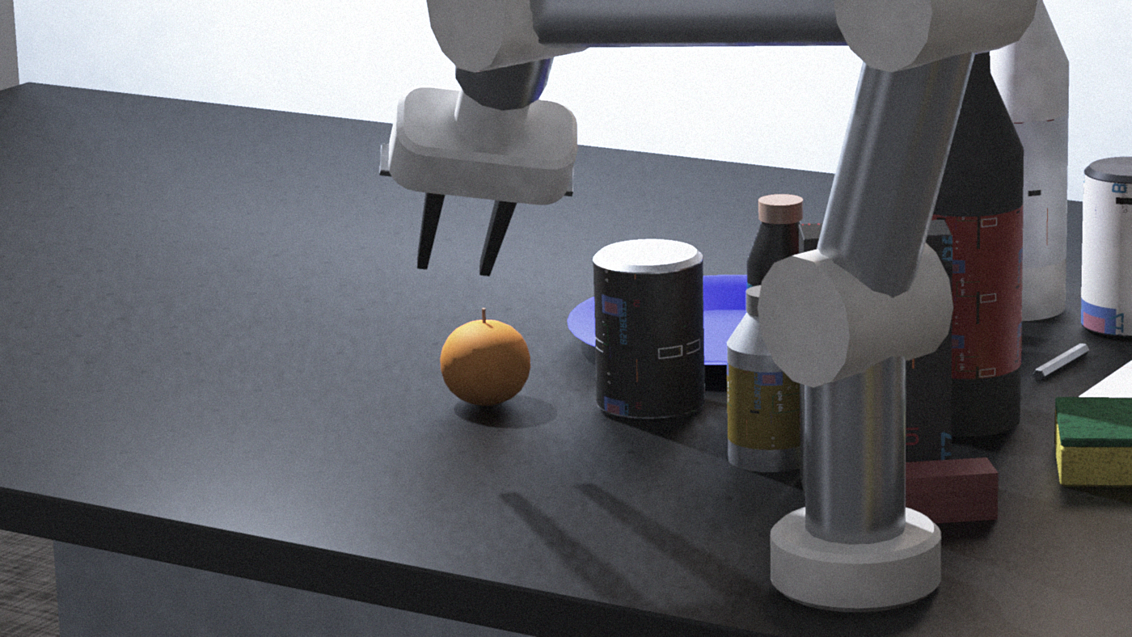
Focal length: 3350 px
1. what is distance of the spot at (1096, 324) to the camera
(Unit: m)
~2.4 m
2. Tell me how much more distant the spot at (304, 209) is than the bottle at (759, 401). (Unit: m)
~0.7 m
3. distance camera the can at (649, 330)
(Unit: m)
~2.2 m
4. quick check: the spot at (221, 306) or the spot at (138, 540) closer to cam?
The spot at (138, 540)
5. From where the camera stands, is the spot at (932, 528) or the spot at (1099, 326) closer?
The spot at (932, 528)
